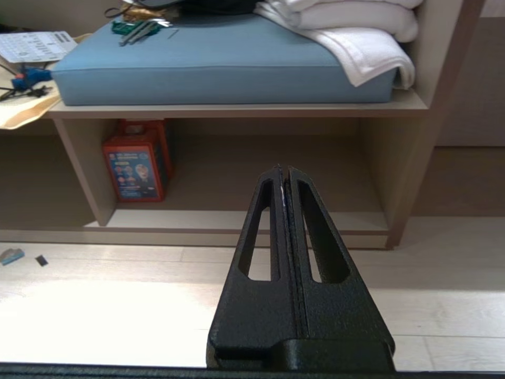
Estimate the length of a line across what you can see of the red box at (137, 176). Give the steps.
Actual size ≈ 19.8 cm
Endpoints: (129, 134), (143, 201)
Size in pixels = √((143 − 129)² + (201 − 134)²) = 68 px
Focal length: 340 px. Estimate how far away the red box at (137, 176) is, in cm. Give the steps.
Depth = focal length × actual size / size in pixels = 340 × 19.8 / 68 = 99.0 cm
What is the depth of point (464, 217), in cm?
104.0
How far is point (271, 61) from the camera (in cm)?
68.7
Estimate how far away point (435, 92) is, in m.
0.673
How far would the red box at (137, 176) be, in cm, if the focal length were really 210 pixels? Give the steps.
Depth = focal length × actual size / size in pixels = 210 × 19.8 / 68 = 61.1 cm
